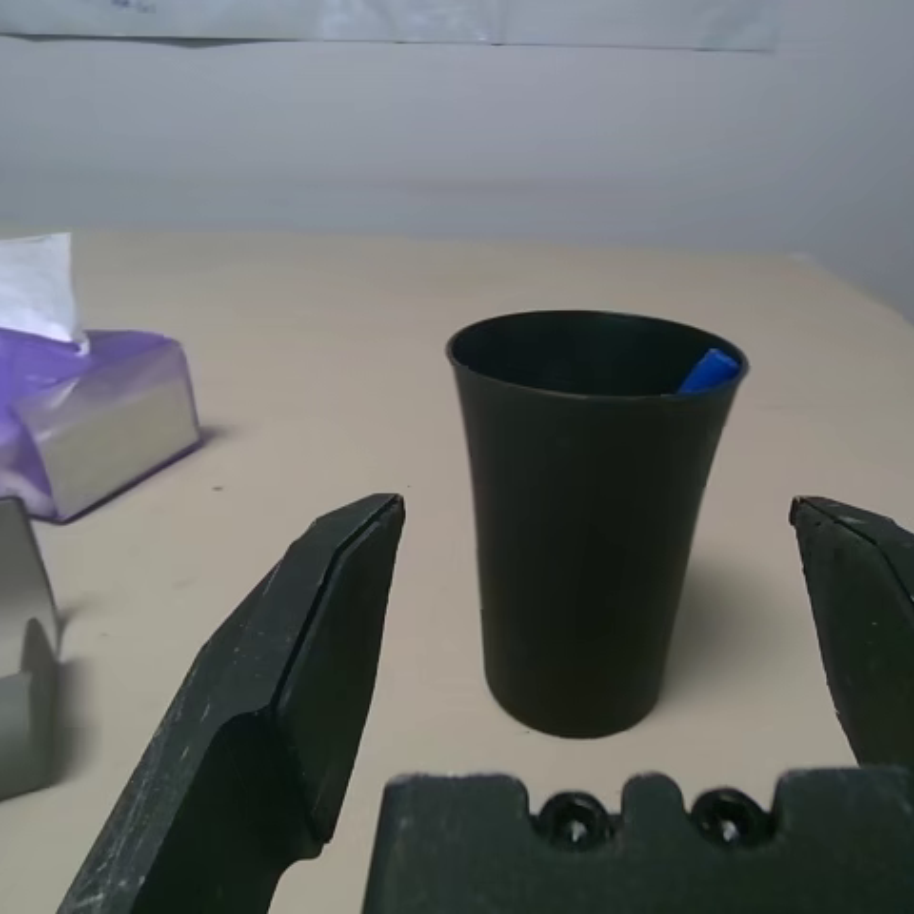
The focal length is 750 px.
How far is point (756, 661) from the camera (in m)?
0.266
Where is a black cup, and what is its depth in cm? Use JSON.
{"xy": [591, 513], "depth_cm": 19.5}
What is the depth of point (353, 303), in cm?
71.9
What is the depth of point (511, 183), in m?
1.383
